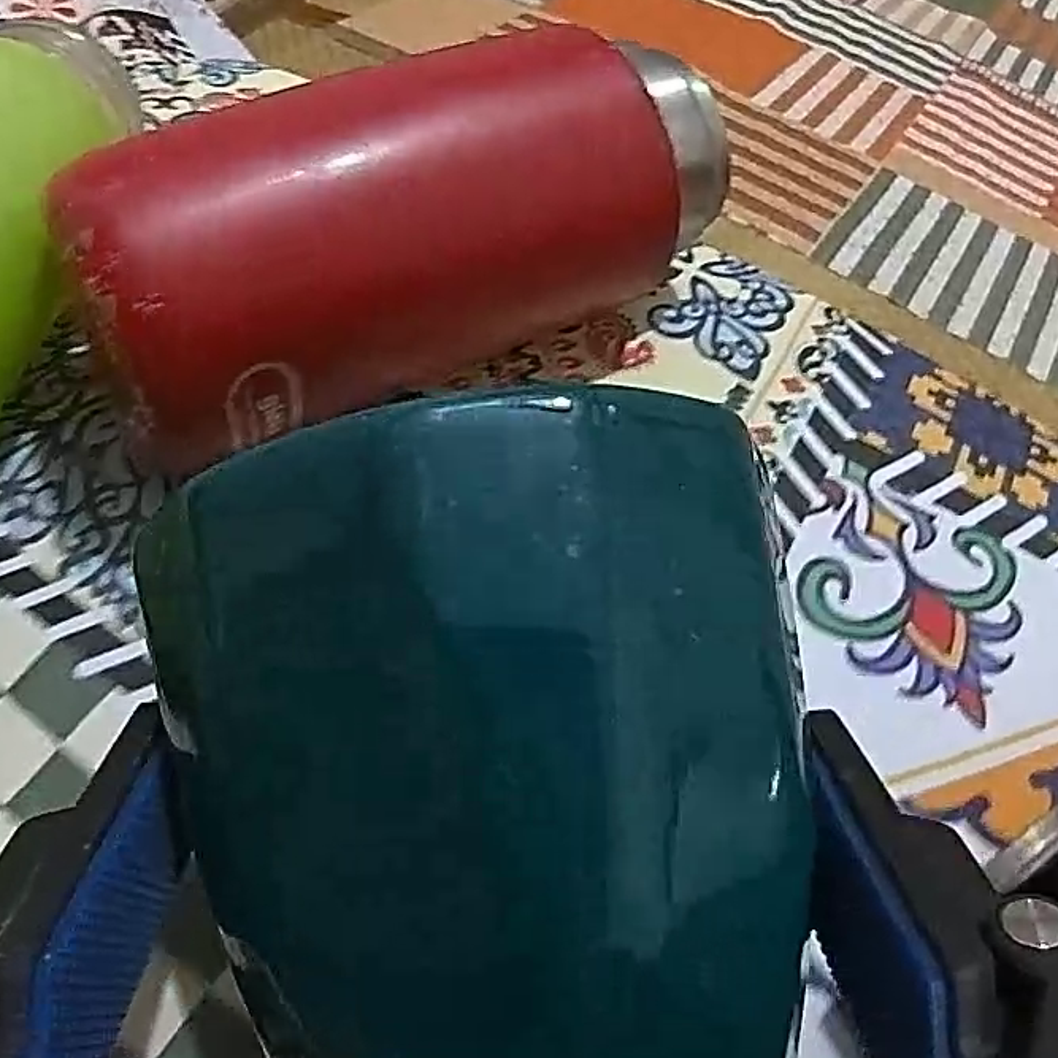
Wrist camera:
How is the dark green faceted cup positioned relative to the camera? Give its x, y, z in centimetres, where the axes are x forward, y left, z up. [7.7, 0.1, -1.6]
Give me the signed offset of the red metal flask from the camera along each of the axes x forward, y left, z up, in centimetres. [14.4, 3.2, 3.2]
